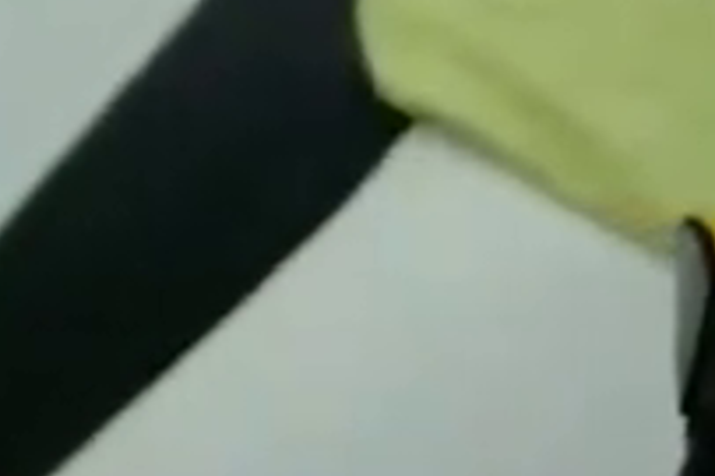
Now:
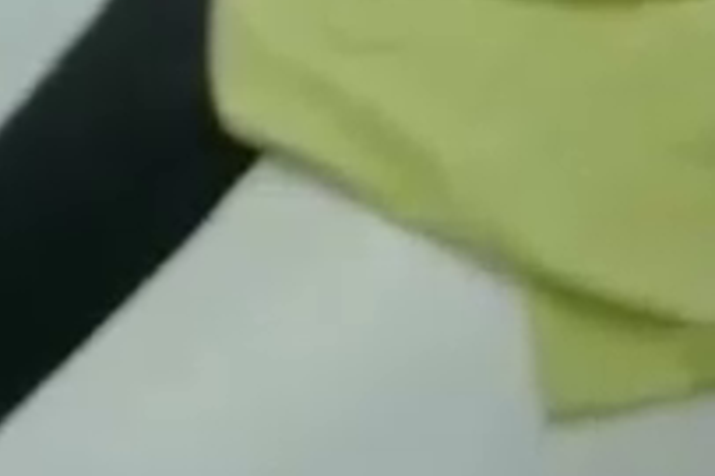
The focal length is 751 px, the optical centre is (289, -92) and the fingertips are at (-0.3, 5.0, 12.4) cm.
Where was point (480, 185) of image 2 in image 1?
[640, 165]
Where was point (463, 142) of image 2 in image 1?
[621, 120]
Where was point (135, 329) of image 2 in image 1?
[279, 302]
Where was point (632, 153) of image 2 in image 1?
out of view
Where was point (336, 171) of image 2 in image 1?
[495, 143]
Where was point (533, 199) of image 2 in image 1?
[692, 182]
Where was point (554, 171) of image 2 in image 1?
[712, 152]
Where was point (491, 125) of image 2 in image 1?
[648, 103]
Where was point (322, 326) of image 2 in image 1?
[480, 306]
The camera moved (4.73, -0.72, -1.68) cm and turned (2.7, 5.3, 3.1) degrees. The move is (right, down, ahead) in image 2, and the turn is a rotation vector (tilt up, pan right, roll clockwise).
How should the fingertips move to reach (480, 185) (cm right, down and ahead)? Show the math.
Same point in image 1: (640, 165)
Lens distortion: too large to triangulate
Estimated depth ~ 31.4 cm
Right of the camera ~ 8.6 cm
Down from the camera ~ 12.4 cm
From the fingertips = (right, down, depth) - fingertips = (8.6, 12.4, 31.4) - (-0.3, 5.0, 12.4) = (8.9, 7.4, 19.0) cm
Would the fingertips close on that exact spot? no
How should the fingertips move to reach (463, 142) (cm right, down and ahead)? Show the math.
Same point in image 1: (621, 120)
Lens distortion: too large to triangulate
Estimated depth ~ 33.7 cm
Right of the camera ~ 8.2 cm
Down from the camera ~ 11.1 cm
From the fingertips = (right, down, depth) - fingertips = (8.2, 11.1, 33.7) - (-0.3, 5.0, 12.4) = (8.5, 6.1, 21.3) cm
Would the fingertips close on that exact spot? no
